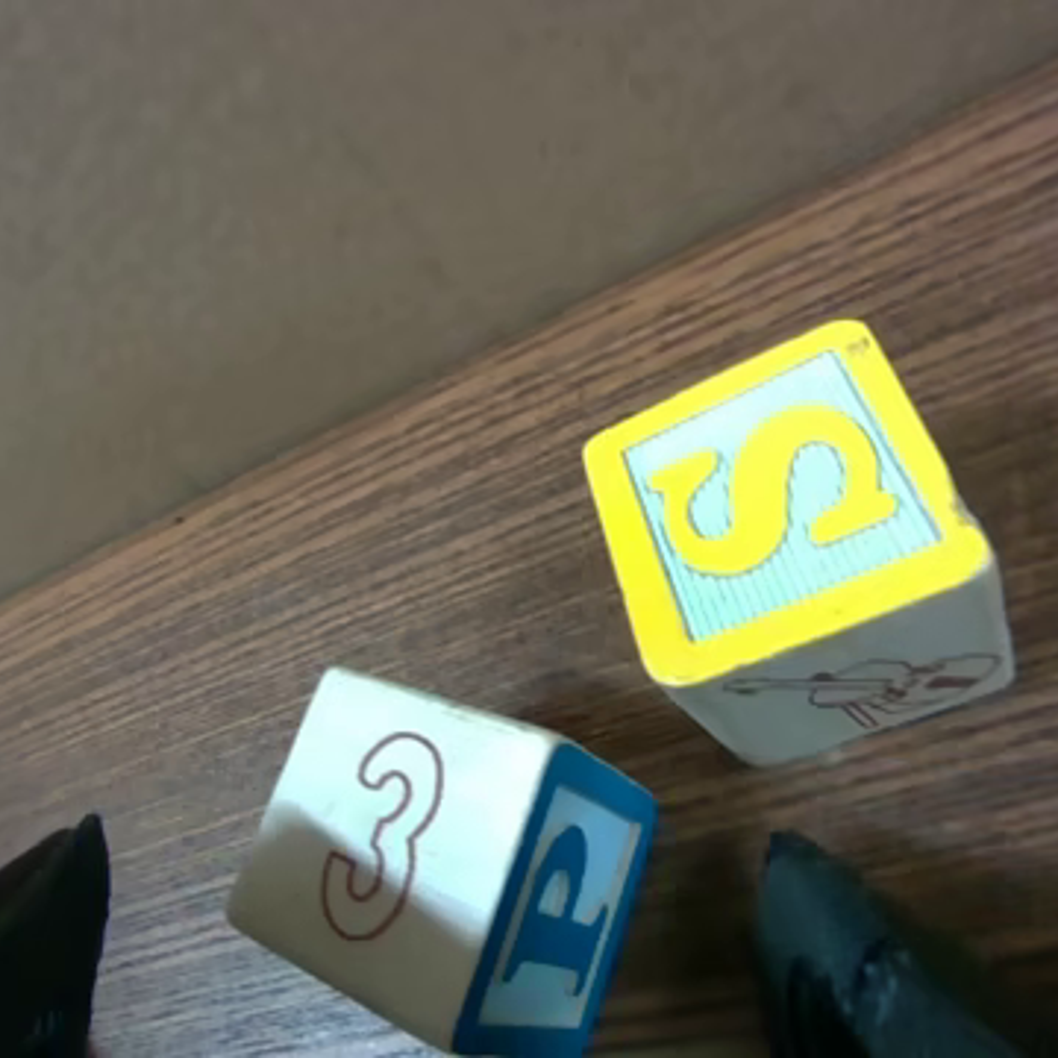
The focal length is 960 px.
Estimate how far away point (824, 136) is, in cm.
13.7
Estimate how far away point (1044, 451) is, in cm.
11.1
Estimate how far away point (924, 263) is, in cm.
13.0
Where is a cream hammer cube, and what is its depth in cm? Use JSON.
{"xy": [445, 868], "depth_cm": 8.7}
